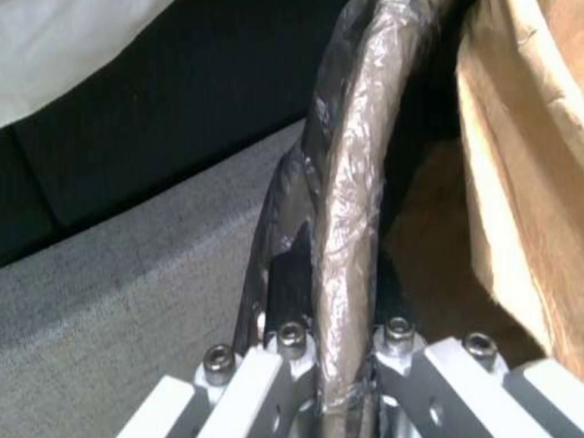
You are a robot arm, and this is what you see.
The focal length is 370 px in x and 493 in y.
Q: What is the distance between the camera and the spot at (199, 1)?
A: 7.8 inches.
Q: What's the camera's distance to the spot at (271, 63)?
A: 9.8 inches.
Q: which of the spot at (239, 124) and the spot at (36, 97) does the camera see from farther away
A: The spot at (239, 124).
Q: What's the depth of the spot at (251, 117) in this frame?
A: 10.3 inches.
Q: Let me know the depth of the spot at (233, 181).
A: 10.4 inches.
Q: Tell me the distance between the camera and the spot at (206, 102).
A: 9.1 inches.
